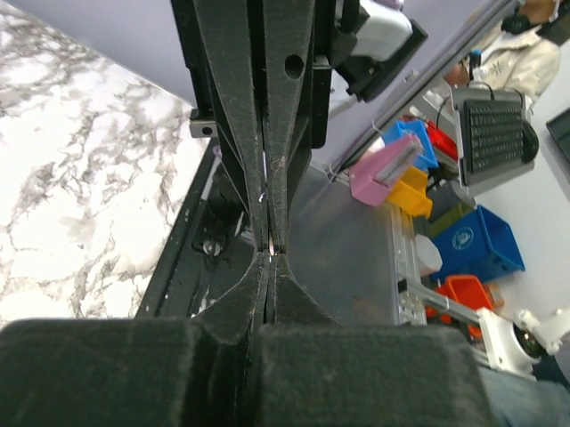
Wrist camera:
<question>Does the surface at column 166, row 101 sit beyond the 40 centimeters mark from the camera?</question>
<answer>Yep.</answer>
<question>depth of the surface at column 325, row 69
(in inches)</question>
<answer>6.7 inches.</answer>
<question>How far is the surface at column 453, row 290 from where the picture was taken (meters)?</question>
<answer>1.858 meters.</answer>
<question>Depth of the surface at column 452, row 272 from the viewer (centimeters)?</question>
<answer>222.4 centimeters.</answer>
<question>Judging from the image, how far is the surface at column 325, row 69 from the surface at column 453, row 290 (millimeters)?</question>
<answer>1955 millimeters.</answer>
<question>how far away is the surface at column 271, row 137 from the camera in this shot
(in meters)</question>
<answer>0.145 meters.</answer>
